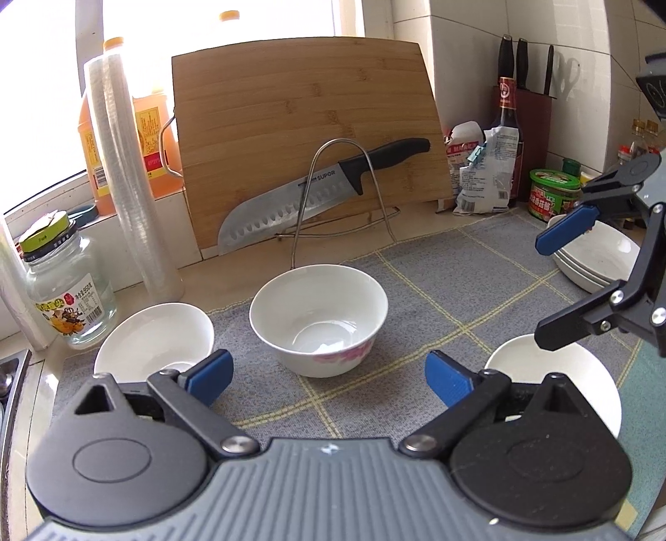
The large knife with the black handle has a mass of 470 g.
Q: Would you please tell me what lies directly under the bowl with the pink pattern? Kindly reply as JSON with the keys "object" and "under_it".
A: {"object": "bowl with the pink pattern", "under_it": "grey cloth with yellow lines"}
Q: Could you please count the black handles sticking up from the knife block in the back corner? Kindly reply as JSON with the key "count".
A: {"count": 3}
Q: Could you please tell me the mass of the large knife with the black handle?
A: 470 g
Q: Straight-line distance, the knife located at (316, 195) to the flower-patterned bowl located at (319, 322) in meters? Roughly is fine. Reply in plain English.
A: The distance from the knife located at (316, 195) to the flower-patterned bowl located at (319, 322) is 0.15 m.
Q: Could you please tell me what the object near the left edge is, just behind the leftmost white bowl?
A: It is a clear glass jar with a label and a lid.
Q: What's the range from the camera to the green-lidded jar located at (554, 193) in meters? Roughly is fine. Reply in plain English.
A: The depth of the green-lidded jar located at (554, 193) is 0.41 m.
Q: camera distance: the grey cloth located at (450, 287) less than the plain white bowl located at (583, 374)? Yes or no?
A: No.
